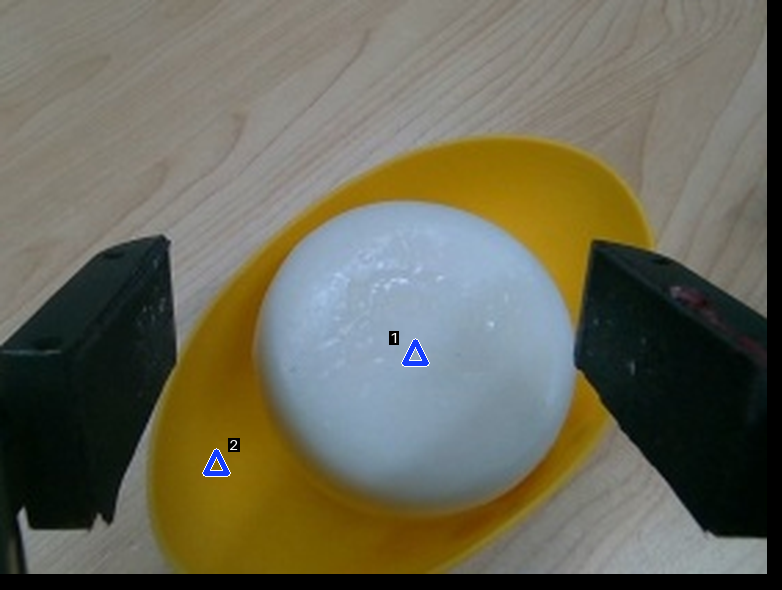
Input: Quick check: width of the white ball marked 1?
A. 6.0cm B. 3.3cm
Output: A
